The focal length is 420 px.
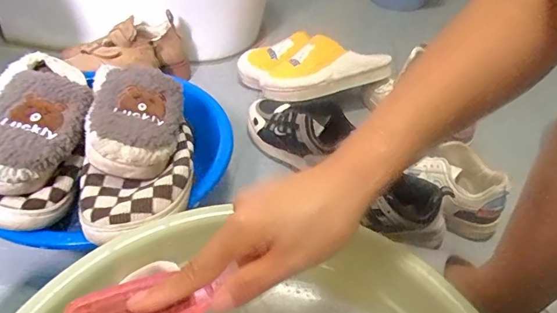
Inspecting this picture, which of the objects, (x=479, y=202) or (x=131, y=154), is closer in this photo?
(x=131, y=154)

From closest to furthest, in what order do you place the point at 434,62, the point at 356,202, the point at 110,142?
the point at 356,202, the point at 434,62, the point at 110,142

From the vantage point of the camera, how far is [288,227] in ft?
0.832

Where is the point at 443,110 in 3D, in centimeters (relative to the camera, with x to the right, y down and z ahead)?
(10.9, -3.0, 27.5)

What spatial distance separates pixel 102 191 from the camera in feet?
1.523

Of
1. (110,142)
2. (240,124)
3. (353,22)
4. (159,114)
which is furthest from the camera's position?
(353,22)

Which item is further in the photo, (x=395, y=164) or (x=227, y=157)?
(x=227, y=157)

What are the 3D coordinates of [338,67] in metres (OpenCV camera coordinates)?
(0.107, -0.160, 0.746)

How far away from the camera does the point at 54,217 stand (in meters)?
0.464

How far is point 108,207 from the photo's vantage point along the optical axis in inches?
17.27

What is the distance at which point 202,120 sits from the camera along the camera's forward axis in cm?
63.4

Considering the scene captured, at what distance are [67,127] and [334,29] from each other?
0.900 meters

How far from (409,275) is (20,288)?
468 millimetres

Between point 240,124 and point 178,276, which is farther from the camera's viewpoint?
point 240,124

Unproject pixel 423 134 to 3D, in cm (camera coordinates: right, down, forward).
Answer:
(9.5, -1.5, 27.2)

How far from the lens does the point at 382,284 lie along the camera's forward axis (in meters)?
0.438

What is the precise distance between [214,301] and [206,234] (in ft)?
0.492

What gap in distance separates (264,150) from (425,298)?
364 mm

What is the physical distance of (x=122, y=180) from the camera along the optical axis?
47.3cm

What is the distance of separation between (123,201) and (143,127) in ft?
0.284

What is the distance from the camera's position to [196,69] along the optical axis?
87.1 cm

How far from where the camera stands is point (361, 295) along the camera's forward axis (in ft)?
1.424

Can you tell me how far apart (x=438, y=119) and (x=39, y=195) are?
1.376 ft
